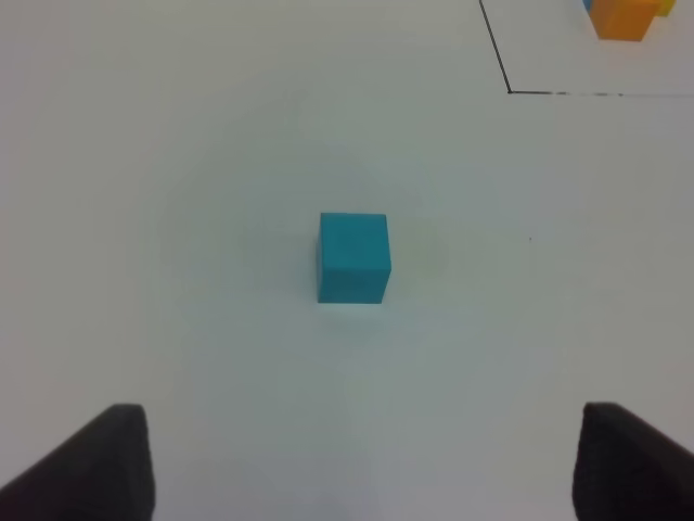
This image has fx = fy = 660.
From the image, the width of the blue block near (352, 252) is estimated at 4 centimetres.
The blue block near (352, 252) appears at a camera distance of 37 centimetres.
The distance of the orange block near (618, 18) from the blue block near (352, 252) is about 35 centimetres.
